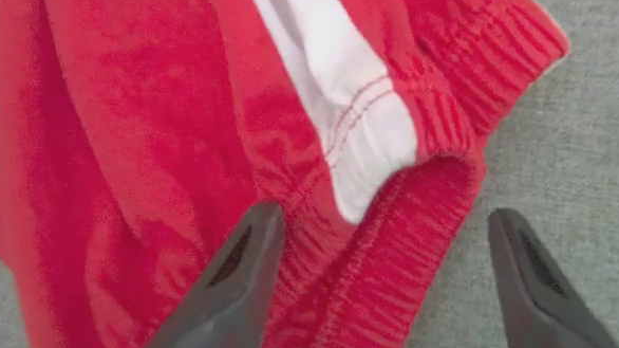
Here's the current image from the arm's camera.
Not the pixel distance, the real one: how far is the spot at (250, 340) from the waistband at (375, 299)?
about 3.6cm
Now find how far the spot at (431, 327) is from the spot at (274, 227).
about 4.5cm
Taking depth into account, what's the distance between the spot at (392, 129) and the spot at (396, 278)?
about 3.3cm
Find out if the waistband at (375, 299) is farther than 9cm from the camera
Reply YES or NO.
YES
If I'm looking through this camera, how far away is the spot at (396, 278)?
about 11.1cm
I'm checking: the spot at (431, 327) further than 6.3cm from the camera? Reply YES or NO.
YES
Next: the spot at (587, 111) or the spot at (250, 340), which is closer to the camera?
the spot at (250, 340)
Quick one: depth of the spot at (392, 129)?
about 9.8cm
